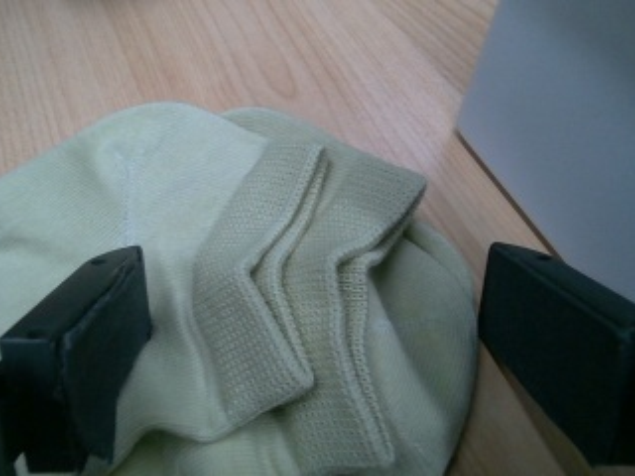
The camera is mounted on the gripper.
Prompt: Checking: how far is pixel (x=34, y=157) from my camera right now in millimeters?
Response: approximately 126 mm

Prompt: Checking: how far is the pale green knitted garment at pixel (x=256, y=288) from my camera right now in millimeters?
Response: approximately 92 mm

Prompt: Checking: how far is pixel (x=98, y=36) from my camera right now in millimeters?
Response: approximately 152 mm

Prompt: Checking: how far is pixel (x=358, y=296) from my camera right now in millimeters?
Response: approximately 91 mm

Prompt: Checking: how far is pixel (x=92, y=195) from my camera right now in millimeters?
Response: approximately 114 mm

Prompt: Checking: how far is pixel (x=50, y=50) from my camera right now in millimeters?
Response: approximately 148 mm

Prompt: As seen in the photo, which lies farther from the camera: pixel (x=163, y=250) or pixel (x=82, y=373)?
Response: pixel (x=163, y=250)

